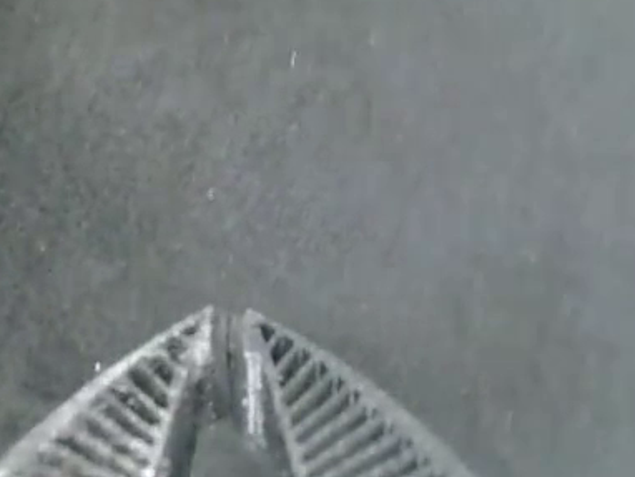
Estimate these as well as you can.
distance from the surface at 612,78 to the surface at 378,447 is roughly 17.0 centimeters
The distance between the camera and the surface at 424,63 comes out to 20.3 centimeters.
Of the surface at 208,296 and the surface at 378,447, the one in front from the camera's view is the surface at 378,447.
